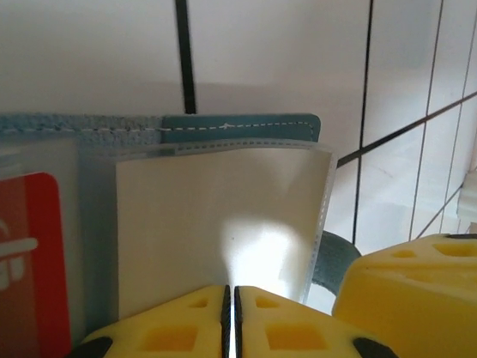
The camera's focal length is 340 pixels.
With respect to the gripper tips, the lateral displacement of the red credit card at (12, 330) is 0.032 m to the left.
